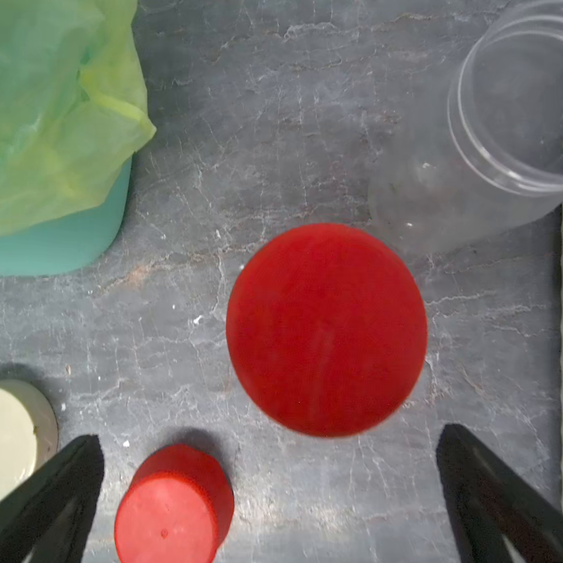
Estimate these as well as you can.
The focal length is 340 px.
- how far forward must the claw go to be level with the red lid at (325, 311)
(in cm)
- Around 2.9cm to go.
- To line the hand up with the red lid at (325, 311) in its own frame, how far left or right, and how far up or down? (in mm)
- Move 19mm right and 28mm up.
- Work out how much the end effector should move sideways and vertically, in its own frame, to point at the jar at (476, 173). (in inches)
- It's 3.1in right and 2.4in up in the gripper's frame.
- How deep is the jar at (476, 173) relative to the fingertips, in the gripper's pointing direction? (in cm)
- 6.6cm or so.
